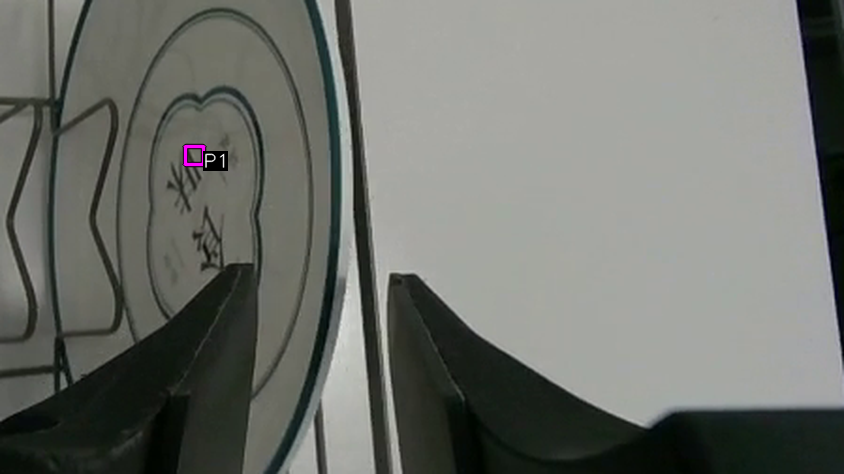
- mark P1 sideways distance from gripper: 3.7 cm to the left
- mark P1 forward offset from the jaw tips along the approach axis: 7.2 cm
